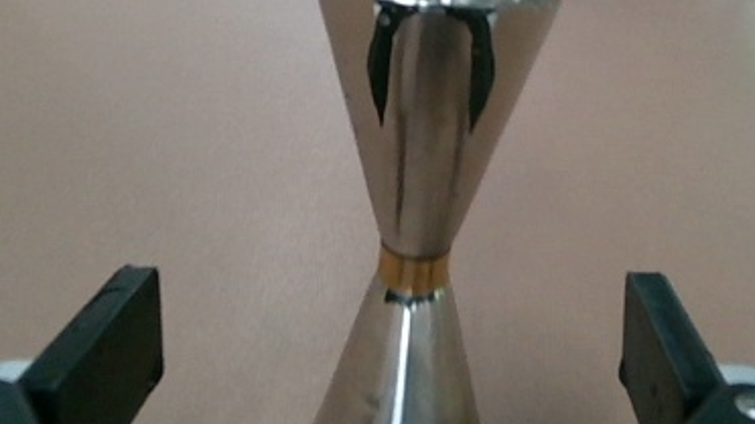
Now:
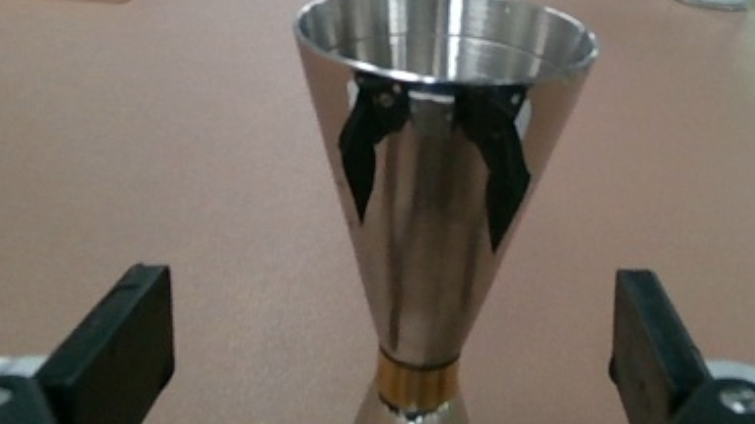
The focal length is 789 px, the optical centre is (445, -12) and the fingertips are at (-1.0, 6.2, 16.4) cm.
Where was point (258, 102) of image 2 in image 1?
[281, 55]
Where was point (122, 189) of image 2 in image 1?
[157, 128]
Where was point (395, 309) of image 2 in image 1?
[395, 206]
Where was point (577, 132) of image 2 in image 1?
[587, 91]
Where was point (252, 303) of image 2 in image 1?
[274, 226]
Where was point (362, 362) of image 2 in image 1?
[370, 276]
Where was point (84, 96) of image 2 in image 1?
[120, 46]
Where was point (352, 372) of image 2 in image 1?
[361, 284]
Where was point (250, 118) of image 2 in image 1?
[274, 69]
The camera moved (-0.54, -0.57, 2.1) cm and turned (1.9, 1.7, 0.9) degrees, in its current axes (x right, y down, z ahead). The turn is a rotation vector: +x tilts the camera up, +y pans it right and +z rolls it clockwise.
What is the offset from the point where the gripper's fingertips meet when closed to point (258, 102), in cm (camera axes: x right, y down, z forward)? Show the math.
Match in image 1: (281, 55)
Lens distortion: small
Without the rotation = (281, 55) rotated by (-1.9, -1.7, -0.9) degrees = (257, 85)
Parallax in y = 85 - 102 = -17 px
Pixels from centre = 85 - (-12) = 97 px
Depth = (focal length × move down - pixels from centre × move ahead) / parallax = (789 × (-0.57) - 97 × 2.1) / (-17) = (-449.73 - 203.7) / (-17) = -653.43 / (-17) = 38.4 cm
Right of the camera = (x - centre x) × depth / focal length = (258 - 445) × 38.4 / 789 = -9.1 cm
Down from the camera = (y - centre y) × depth / focal length = (102 - (-12)) × 38.4 / 789 = 5.5 cm
From the fingertips = (right, down, depth) - fingertips = (-9.1, 5.5, 38.4) - (-1.0, 6.2, 16.4) = (-8.1, -0.7, 22.0) cm
Would closing now pinch that exact spot? no
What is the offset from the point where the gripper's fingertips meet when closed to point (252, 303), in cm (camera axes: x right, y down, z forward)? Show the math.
Match in image 1: (274, 226)
Lens distortion: small
Without the rotation = (274, 226) rotated by (-1.9, -1.7, -0.9) degrees = (251, 260)
Parallax in y = 260 - 303 = -43 px
Pixels from centre = 260 - (-12) = 272 px
Depth = (focal length × move down - pixels from centre × move ahead) / parallax = (789 × (-0.57) - 272 × 2.1) / (-43) = (-449.73 - 571.2) / (-43) = -1020.93 / (-43) = 23.7 cm
Right of the camera = (x - centre x) × depth / focal length = (252 - 445) × 23.7 / 789 = -5.8 cm
Down from the camera = (y - centre y) × depth / focal length = (303 - (-12)) × 23.7 / 789 = 9.5 cm
From the fingertips = (right, down, depth) - fingertips = (-5.8, 9.5, 23.7) - (-1.0, 6.2, 16.4) = (-4.8, 3.3, 7.3) cm
Would closing now pinch that exact spot? no
